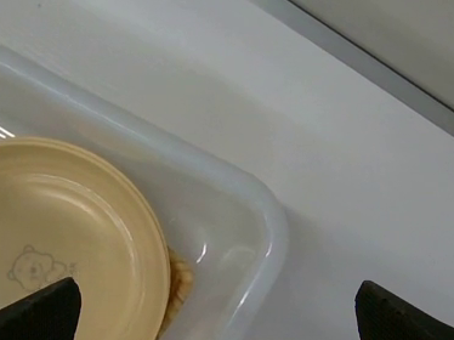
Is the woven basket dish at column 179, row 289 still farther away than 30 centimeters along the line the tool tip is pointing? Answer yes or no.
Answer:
No.
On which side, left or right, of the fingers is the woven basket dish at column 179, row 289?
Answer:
Left.
